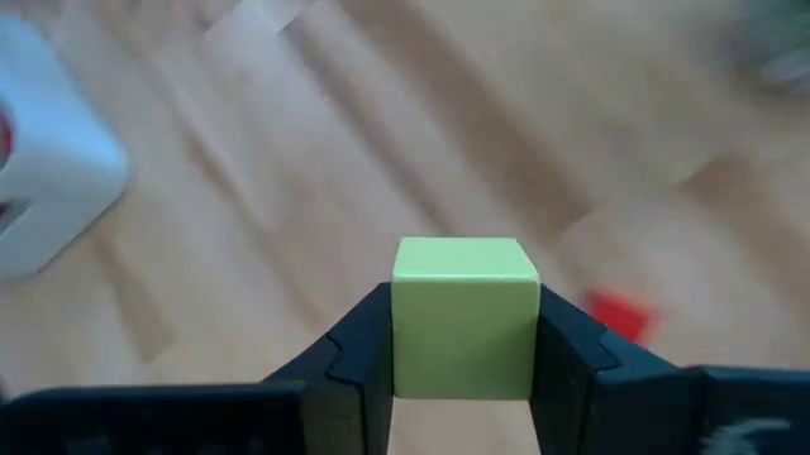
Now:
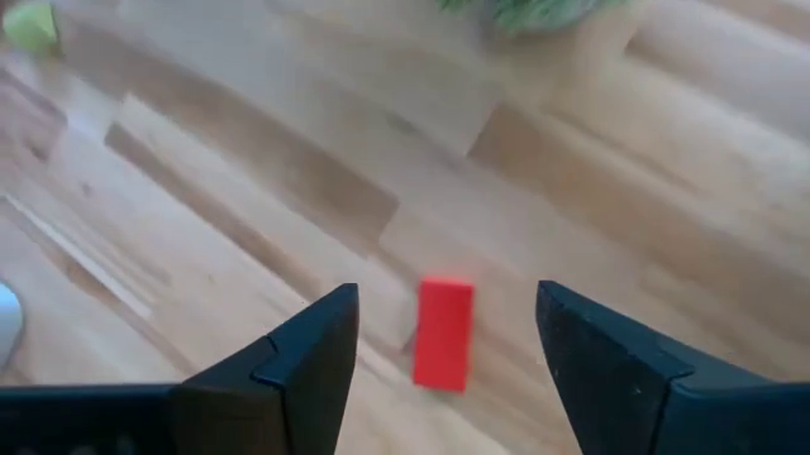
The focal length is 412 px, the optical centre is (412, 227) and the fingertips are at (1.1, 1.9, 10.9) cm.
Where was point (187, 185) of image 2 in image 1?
[363, 113]
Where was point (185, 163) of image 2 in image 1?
[368, 90]
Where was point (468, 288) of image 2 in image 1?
[640, 317]
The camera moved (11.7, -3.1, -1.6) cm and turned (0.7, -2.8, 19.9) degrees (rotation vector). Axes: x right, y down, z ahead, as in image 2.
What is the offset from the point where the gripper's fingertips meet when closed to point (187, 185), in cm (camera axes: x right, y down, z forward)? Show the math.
Match in image 1: (363, 113)
Lens distortion: small
With the camera's turn undone = (363, 113) rotated by (-0.7, 2.8, -19.9) degrees = (348, 139)
Shift in x = 348 - 187 = 161 px
Pixels from centre = 348 - 412 = -64 px
Depth = (focal length * move right - pixels from centre * move ahead) / shift = (412 * 11.7 - (-64) * (-1.6)) / 161 = (4820.4 - 102.4) / 161 = 4718 / 161 = 29.3 cm
Right of the camera ≈ -16.2 cm
Down from the camera ≈ -3.0 cm
Offset = (right, down, depth) - fingertips = (-16.2, -3.0, 29.3) - (1.1, 1.9, 10.9) = (-17.3, -4.9, 18.4) cm
Between the fingers? no
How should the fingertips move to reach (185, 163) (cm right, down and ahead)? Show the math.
Match in image 1: (368, 90)
Lens distortion: small
With the camera's turn undone = (368, 90) rotated by (-0.7, 2.8, -19.9) degrees = (345, 116)
Shift in x = 345 - 185 = 160 px
Pixels from centre = 345 - 412 = -67 px
Depth = (focal length * move right - pixels from centre * move ahead) / shift = (412 * 11.7 - (-67) * (-1.6)) / 160 = (4820.4 - 107.2) / 160 = 4713.2 / 160 = 29.5 cm
Right of the camera ≈ -16.5 cm
Down from the camera ≈ -4.6 cm
Offset = (right, down, depth) - fingertips = (-16.5, -4.6, 29.5) - (1.1, 1.9, 10.9) = (-17.6, -6.5, 18.6) cm
Between the fingers? no
